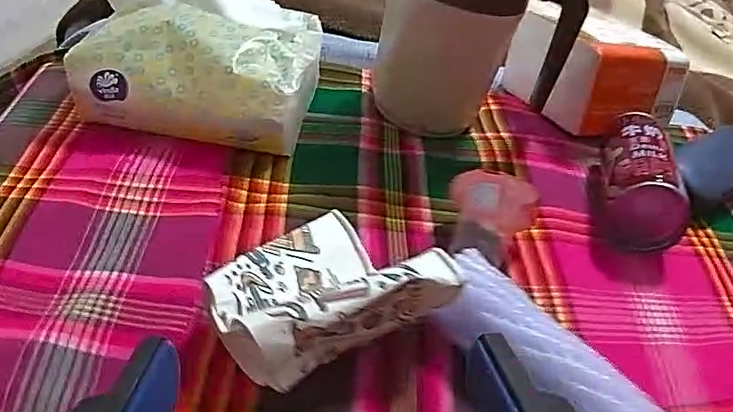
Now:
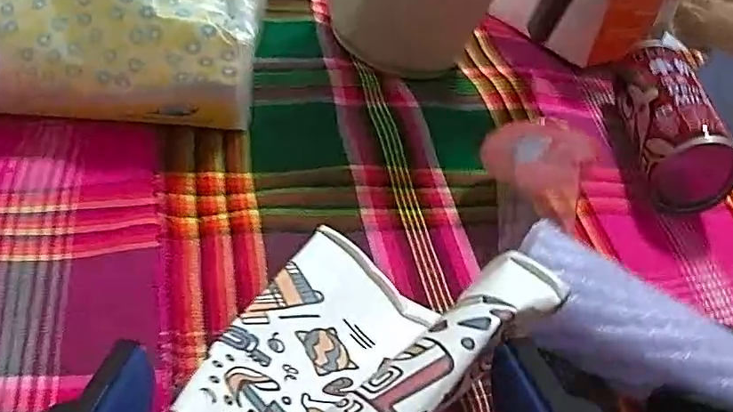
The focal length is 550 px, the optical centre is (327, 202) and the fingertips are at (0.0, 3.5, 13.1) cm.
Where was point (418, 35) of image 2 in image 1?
[430, 102]
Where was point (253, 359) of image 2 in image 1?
[261, 272]
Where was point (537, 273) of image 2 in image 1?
[446, 262]
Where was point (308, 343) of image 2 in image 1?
[299, 275]
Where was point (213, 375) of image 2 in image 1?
[233, 271]
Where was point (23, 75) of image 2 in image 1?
[145, 101]
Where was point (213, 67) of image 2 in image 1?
[266, 108]
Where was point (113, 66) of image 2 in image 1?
[203, 102]
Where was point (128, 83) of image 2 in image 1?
[212, 114]
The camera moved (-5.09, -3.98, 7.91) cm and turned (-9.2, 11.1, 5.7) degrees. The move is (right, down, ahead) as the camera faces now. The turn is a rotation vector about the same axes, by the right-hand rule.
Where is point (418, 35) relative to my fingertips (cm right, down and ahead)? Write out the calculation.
Same point in image 1: (430, 102)
Lens distortion: small
Without the rotation = (430, 102) rotated by (9.2, -11.1, -5.7) degrees = (309, 5)
Shift in x = 309 - 418 = -109 px
Pixels from centre = 309 - 327 = -18 px
Depth = (focal length · move right - pixels from centre · move ahead) / shift = (550 · (-5.09) - (-18) · 7.91) / (-109) = (-2799.5 - (-142.38)) / (-109) = -2657.12 / (-109) = 24.4 cm
Right of the camera ≈ 4.2 cm
Down from the camera ≈ -7.8 cm
Offset = (right, down, depth) - fingertips = (4.2, -7.8, 24.4) - (0.0, 3.5, 13.1) = (4.2, -11.3, 11.3) cm
Between the fingers? no
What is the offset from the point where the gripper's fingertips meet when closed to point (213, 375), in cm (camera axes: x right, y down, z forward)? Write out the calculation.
Same point in image 1: (233, 271)
Lens distortion: small
Without the rotation = (233, 271) rotated by (9.2, -11.1, -5.7) degrees = (123, 198)
Shift in y = 198 - 375 = -177 px
Pixels from centre = 198 - 202 = -4 px
Depth = (focal length · move down - pixels from centre · move ahead) / shift = (550 · (-3.98) - (-4) · 7.91) / (-177) = (-2189 - (-31.64)) / (-177) = -2157.36 / (-177) = 12.2 cm
Right of the camera ≈ -2.7 cm
Down from the camera ≈ 4.0 cm
Offset = (right, down, depth) - fingertips = (-2.7, 4.0, 12.2) - (0.0, 3.5, 13.1) = (-2.7, 0.5, -0.9) cm
Between the fingers? maybe
